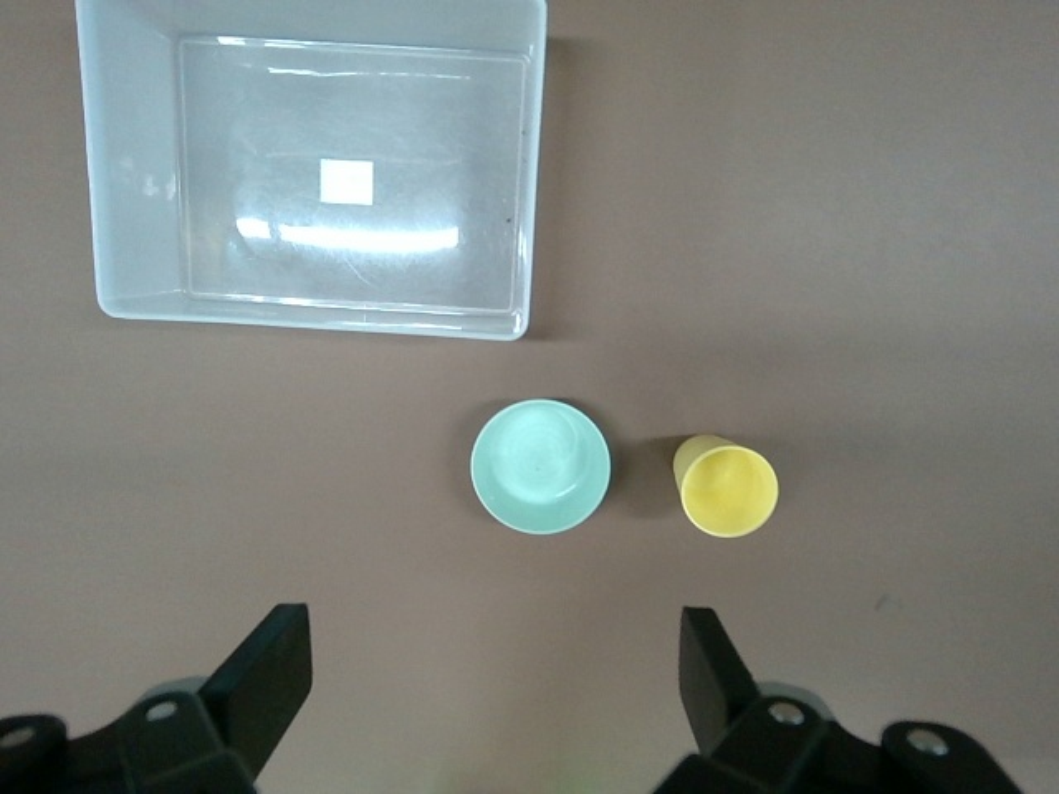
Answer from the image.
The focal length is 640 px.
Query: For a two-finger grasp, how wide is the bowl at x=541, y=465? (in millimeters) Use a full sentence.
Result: The bowl at x=541, y=465 is roughly 124 mm across.
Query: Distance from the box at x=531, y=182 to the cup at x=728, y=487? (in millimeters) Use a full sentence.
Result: In the real scene, the cup at x=728, y=487 and the box at x=531, y=182 are separated by 315 mm, point to point.
